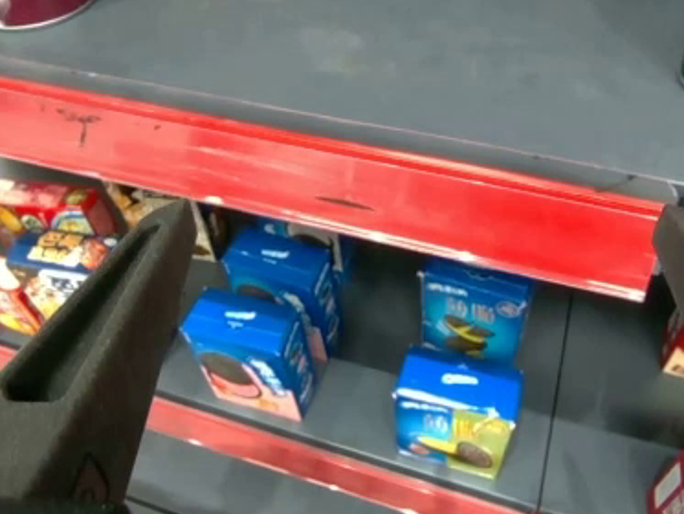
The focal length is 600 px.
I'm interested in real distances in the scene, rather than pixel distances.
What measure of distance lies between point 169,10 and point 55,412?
11.84 inches

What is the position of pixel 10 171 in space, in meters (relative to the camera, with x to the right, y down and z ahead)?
(-0.414, -0.107, 0.778)

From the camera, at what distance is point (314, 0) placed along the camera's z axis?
0.32 metres

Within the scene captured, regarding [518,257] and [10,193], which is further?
[10,193]

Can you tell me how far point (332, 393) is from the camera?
0.63 meters

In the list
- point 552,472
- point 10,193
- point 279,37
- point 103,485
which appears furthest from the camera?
point 10,193

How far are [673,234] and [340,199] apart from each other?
16.4cm

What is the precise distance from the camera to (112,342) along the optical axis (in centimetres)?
8.8

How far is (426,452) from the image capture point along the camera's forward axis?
561mm

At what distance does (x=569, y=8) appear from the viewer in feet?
0.97

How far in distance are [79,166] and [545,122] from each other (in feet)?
0.74

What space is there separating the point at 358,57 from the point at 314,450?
43.4 cm

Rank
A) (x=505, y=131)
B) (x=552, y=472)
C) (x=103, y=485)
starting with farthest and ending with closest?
1. (x=552, y=472)
2. (x=505, y=131)
3. (x=103, y=485)

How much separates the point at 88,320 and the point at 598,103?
22.5 centimetres

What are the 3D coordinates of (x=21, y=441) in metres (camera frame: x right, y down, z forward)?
(-0.037, 0.021, 0.073)

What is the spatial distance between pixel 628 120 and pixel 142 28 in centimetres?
24.5

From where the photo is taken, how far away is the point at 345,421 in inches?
24.04

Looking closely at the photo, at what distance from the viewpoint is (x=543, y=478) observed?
56.5cm

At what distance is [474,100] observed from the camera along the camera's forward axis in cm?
25.6

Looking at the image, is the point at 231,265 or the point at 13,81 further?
the point at 231,265

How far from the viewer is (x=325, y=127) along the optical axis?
10.14 inches

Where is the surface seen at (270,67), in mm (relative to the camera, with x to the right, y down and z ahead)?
(-33, -90, 285)

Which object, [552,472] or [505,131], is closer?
[505,131]
